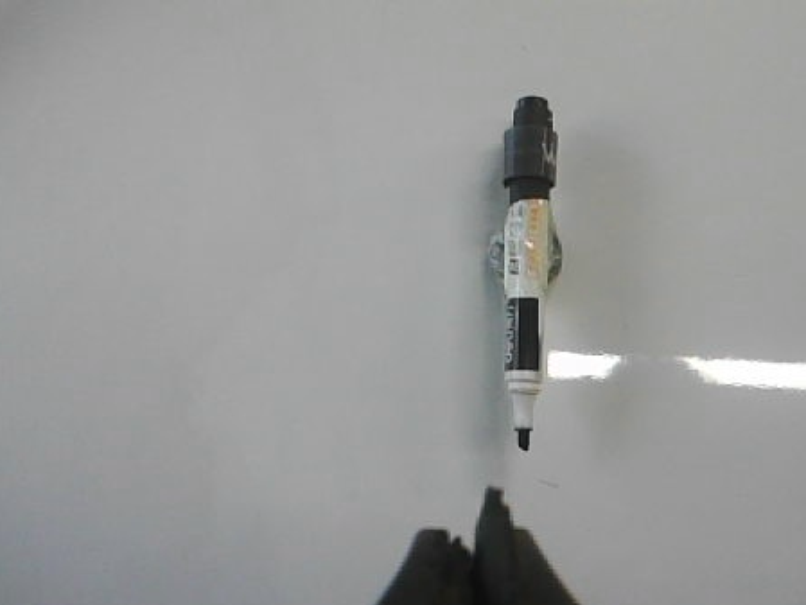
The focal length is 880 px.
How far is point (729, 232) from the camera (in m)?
0.37
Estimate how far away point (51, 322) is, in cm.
36.5
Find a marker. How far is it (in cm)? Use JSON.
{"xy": [530, 142], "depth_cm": 34.4}
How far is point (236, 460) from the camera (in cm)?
36.2
